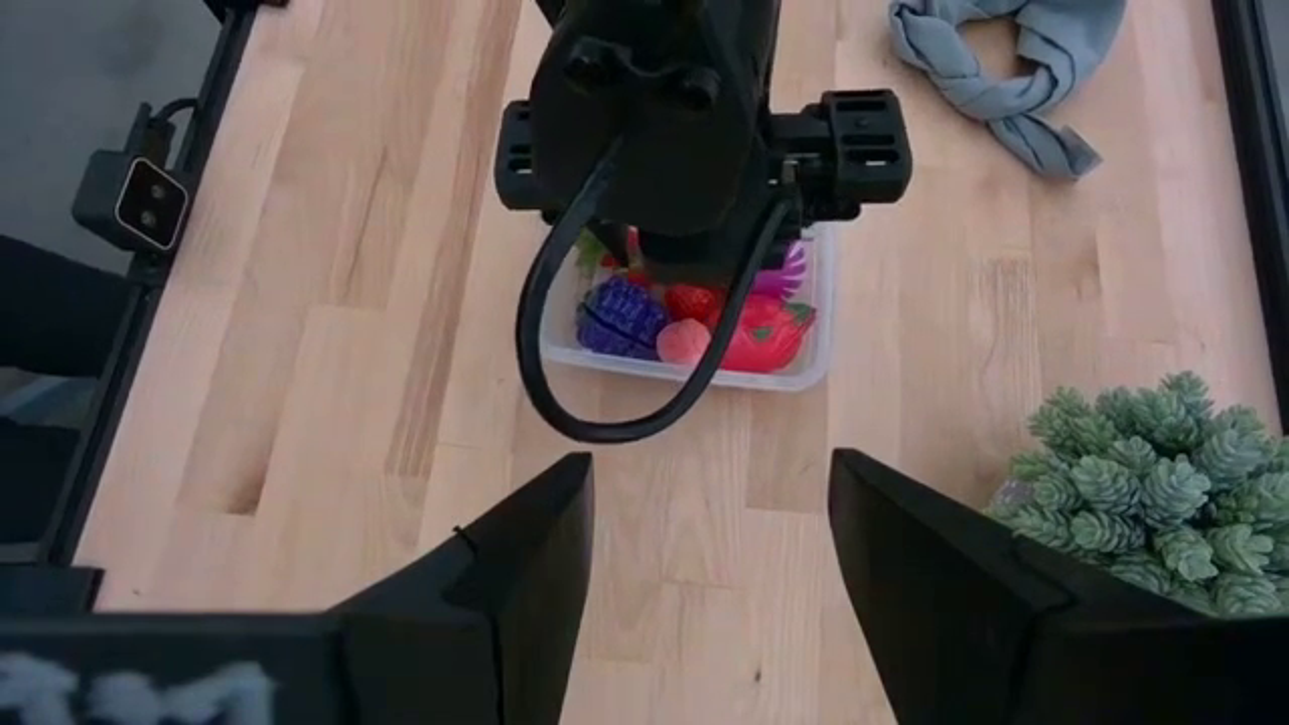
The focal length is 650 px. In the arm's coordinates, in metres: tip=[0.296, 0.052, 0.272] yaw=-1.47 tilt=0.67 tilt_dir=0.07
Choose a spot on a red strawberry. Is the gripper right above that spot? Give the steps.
Red strawberry: pixel (776, 321)
Where the gripper would land: (652, 546)
Error right in the image: about 0.066 m
Error up in the image: about 0.120 m
Image right, in the arm's axes = (cos(yaw), sin(yaw)) = (cos(-1.47), sin(-1.47)) = (0.101, -0.995)
Image up, in the arm's axes = (-sin(yaw), cos(yaw)) = (0.995, 0.101)
Move = error right * image right + error up * image up = 0.066 * (0.101, -0.995) + 0.120 * (0.995, 0.101) = (0.126, -0.054) m
Target = tip + move = (0.296, 0.052) + (0.126, -0.054) = (0.422, -0.002) m
Distance to move = sqrt(0.126^2 + (-0.054)^2) = 0.137 m
Lined up (within 0.02 m)? 0.137 >= 0.02, so no
